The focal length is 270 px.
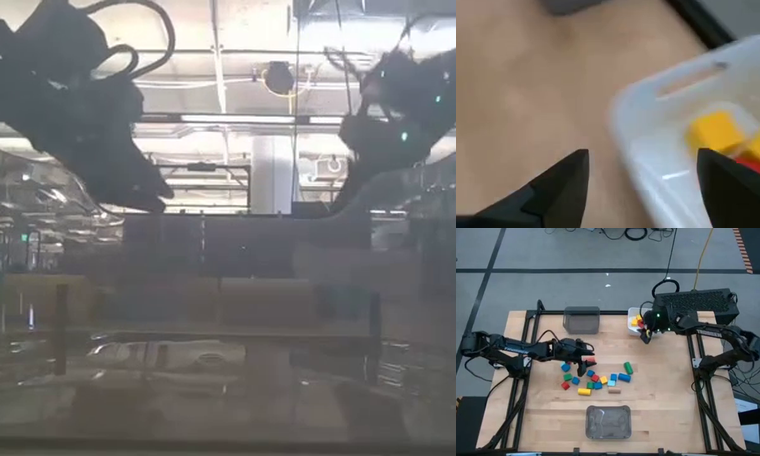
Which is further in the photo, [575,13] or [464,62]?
[575,13]

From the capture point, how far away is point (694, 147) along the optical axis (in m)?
0.22

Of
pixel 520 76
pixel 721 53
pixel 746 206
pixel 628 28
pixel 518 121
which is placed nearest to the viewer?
pixel 746 206

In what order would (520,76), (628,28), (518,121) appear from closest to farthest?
(518,121) → (520,76) → (628,28)

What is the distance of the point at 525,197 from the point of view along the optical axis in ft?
0.22

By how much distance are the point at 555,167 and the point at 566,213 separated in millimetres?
16

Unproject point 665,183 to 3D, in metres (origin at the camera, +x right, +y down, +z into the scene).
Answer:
(0.048, 0.057, 0.221)

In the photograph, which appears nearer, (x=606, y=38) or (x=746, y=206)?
(x=746, y=206)

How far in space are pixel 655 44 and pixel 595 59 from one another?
65mm

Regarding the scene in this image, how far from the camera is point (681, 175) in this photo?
0.22m

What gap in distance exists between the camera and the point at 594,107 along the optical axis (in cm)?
25.6

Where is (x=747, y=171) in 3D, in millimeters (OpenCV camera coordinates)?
(43, 17, 81)

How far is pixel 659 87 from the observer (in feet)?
0.58

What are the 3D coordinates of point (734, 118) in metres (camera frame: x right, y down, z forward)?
(0.114, 0.004, 0.242)

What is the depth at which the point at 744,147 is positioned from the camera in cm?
20.5

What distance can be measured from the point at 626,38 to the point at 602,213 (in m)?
0.18

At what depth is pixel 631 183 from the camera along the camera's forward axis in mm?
223

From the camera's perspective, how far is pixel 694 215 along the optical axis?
20.9cm

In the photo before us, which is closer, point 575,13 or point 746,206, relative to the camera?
point 746,206

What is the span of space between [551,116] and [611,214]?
10.2 centimetres

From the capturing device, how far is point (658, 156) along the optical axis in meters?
0.23

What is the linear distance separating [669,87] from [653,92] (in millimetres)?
13

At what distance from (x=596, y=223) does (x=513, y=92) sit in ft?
0.47
